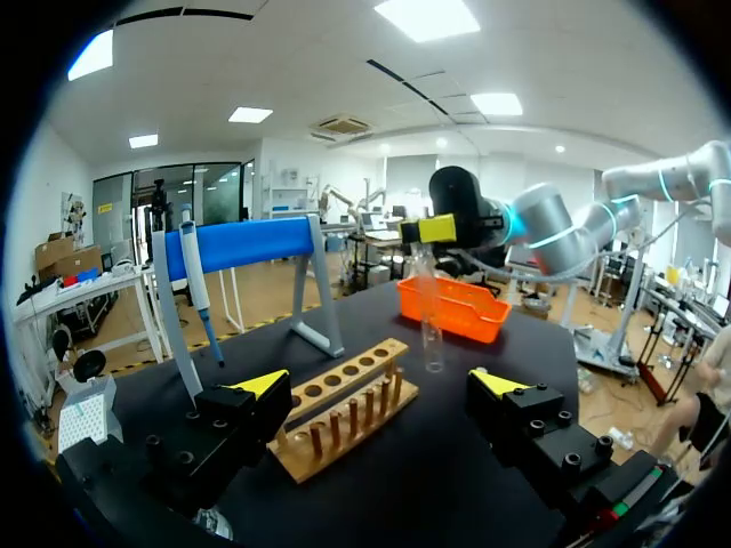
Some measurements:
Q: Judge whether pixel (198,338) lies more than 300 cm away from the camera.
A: no
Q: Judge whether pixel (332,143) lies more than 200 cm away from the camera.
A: yes
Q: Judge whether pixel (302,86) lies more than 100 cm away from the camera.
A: yes
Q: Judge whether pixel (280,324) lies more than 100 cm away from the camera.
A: no
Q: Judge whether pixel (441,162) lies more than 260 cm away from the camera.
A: yes
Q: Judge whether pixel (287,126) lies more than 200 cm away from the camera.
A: yes
